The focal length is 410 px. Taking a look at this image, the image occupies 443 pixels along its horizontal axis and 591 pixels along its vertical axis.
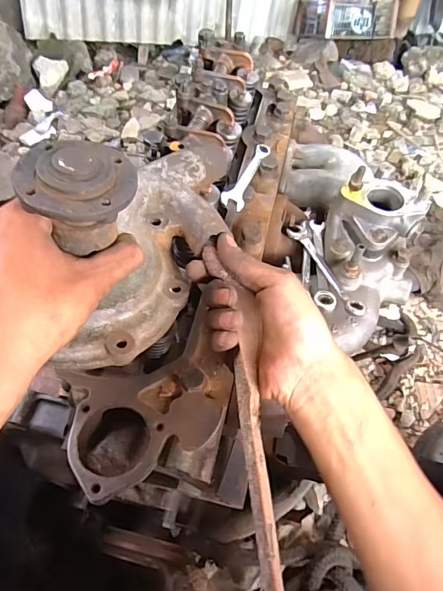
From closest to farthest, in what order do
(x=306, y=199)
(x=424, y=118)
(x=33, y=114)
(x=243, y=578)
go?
(x=306, y=199)
(x=243, y=578)
(x=33, y=114)
(x=424, y=118)

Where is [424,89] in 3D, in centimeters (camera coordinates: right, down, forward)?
(77.7, -78.7, 158.4)

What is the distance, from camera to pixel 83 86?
146.3cm

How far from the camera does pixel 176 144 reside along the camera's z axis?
1.375 ft

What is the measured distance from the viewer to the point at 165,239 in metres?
0.33

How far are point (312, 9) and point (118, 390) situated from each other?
5.717 feet

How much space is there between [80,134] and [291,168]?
3.441 ft

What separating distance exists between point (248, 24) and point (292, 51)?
19.8cm

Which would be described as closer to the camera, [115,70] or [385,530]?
[385,530]

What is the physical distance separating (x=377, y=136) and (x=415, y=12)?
679mm

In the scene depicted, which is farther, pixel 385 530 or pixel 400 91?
pixel 400 91

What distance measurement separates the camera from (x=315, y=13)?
156.6cm

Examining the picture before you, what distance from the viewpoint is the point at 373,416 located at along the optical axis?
278mm

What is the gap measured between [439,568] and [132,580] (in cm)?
55.1

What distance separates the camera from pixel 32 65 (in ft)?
4.59

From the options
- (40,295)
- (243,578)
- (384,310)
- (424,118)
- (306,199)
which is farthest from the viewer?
(424,118)

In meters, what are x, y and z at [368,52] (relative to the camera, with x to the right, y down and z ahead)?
(0.587, -0.970, 1.652)

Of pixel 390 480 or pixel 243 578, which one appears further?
pixel 243 578

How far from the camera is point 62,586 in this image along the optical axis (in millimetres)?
694

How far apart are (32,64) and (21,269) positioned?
150.3cm

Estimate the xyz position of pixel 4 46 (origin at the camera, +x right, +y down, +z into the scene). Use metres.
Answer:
(-0.666, -0.761, 1.268)

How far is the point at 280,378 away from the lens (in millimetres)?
286

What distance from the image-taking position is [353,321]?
40.1 cm
